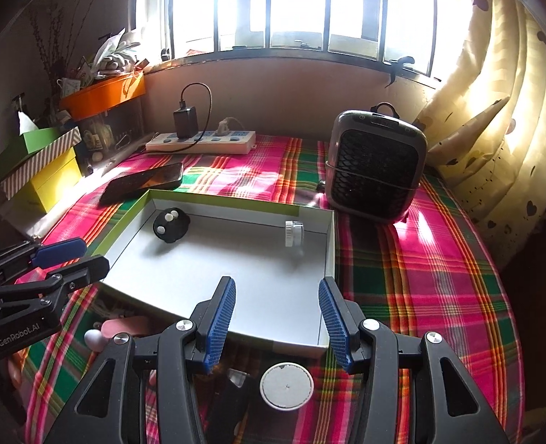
[request] How far into the scene is the white round disc near x=287, y=386, counting from the camera? (in mm)
[reply] Estimated at 111 millimetres.
[request] Kindly provide the distance between the spot at pixel x=423, y=231 and the small white knob near x=294, y=233. (in mm)
[reply] My estimate is 197 millimetres.
[request] Please tell me the depth of the small white knob near x=294, y=233 as seen from the camera. (in mm)
[reply] It's roughly 222 millimetres from the lens.
[request] Which is nearest the camera out of the spot at pixel x=338, y=216 and the spot at pixel x=177, y=121?
[reply] The spot at pixel x=338, y=216 is closest.
[request] I need the actual distance from the grey heater near x=376, y=165 to the white round disc near x=287, y=386, not the on-screen one. (in mm)
[reply] Best guess: 228 millimetres.
[request] Tell me if the grey heater near x=376, y=165 is nearer to the camera than 400 millimetres.
[reply] Yes.
[request] If I'm looking through this camera, how far away is the spot at pixel x=299, y=400? (in mm)
[reply] 104 millimetres from the camera.
[request] I want to know how far the spot at pixel x=337, y=383 is from the camera. (in mm)
[reply] That's 134 millimetres.
